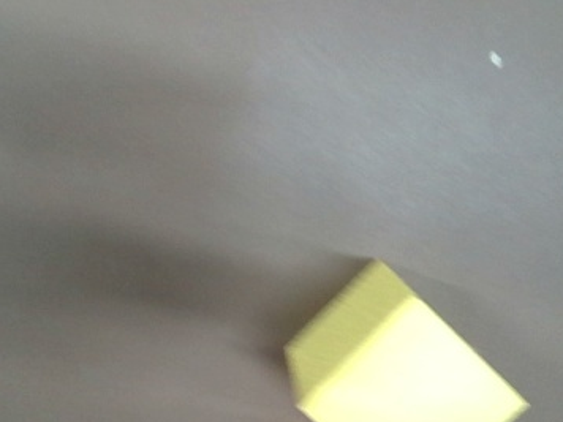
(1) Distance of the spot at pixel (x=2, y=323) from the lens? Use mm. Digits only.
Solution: 268
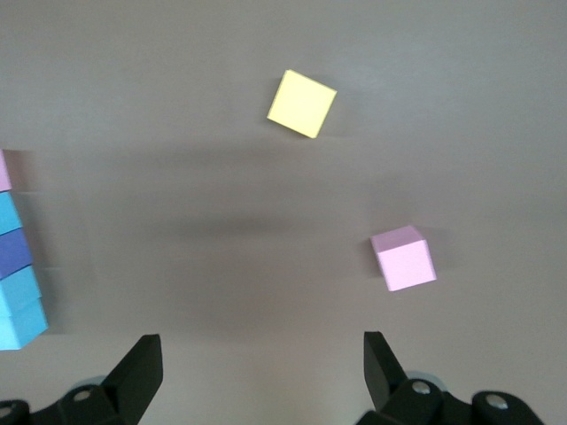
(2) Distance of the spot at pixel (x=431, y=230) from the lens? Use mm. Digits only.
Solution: 493
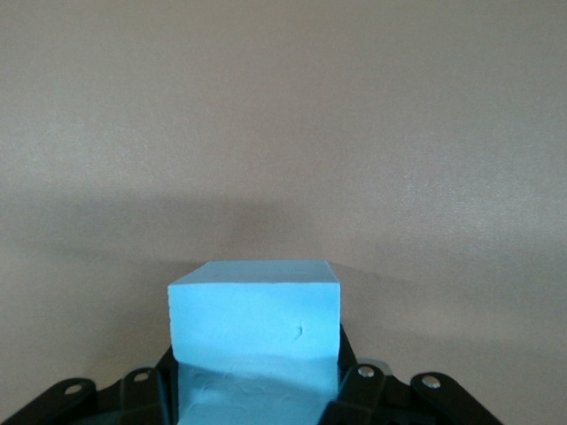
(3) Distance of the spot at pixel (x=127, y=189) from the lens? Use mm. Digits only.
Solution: 180
